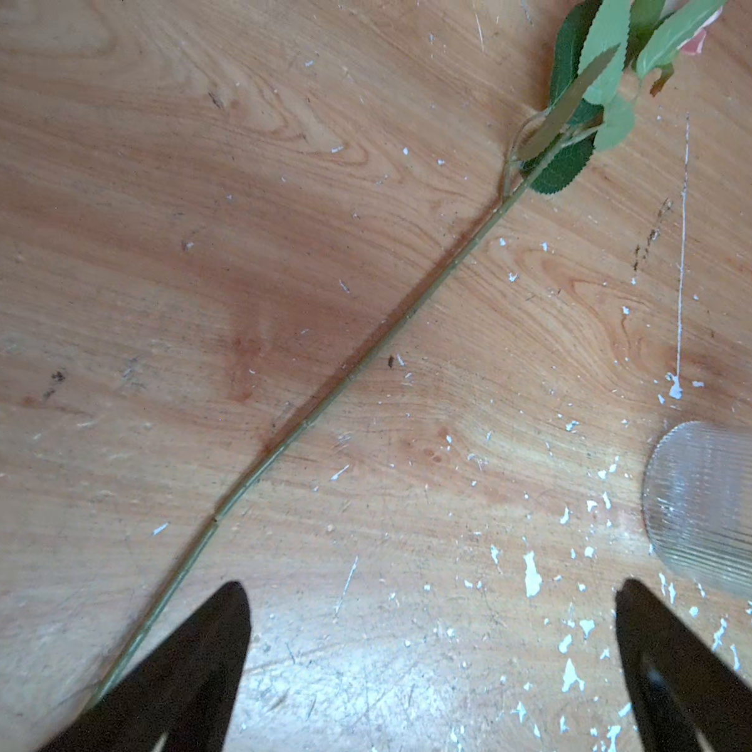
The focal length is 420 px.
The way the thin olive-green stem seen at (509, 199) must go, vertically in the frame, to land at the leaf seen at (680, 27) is up.
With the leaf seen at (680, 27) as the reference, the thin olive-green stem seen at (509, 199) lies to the left in the picture.
